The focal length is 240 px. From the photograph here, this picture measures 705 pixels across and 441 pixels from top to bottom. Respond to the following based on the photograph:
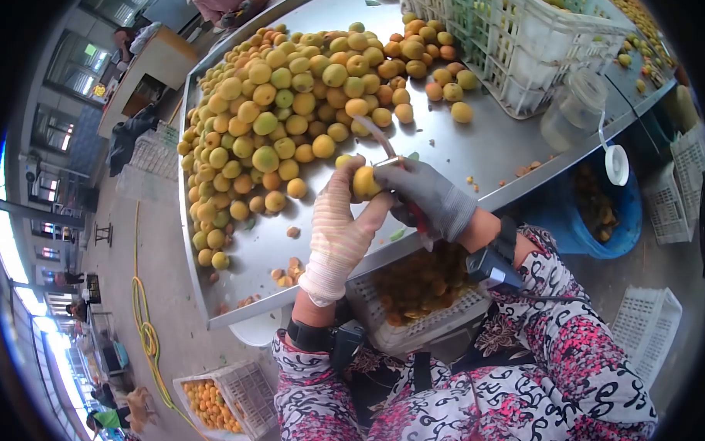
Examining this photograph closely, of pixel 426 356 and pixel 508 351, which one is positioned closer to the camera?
pixel 508 351

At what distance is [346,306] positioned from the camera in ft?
1.76

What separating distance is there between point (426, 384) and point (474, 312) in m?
0.20

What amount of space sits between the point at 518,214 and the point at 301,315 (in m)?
0.56

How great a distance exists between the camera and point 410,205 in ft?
0.94

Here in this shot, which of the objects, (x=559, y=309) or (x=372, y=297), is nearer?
(x=559, y=309)

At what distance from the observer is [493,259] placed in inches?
8.30

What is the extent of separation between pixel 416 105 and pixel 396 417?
54.4 centimetres

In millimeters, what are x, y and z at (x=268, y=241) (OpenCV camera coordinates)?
(-180, 45, 481)

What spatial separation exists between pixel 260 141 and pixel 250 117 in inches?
2.88

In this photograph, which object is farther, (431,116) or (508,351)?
(431,116)

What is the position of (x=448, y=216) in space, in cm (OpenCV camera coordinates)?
(10.5, -0.4, 24.5)

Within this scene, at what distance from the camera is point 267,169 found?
17.30 inches

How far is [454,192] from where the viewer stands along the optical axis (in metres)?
0.24

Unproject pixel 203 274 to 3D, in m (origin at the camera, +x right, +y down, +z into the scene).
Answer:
(-0.395, 0.139, 0.525)

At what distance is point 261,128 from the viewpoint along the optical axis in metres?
0.41

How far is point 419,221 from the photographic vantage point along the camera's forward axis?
292mm

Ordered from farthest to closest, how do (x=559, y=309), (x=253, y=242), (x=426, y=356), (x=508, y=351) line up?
1. (x=253, y=242)
2. (x=426, y=356)
3. (x=508, y=351)
4. (x=559, y=309)

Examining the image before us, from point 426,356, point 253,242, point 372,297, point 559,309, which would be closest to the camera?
point 559,309

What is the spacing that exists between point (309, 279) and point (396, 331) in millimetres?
450

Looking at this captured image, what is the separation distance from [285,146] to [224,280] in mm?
351

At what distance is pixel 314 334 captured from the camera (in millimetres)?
263

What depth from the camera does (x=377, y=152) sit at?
448 mm
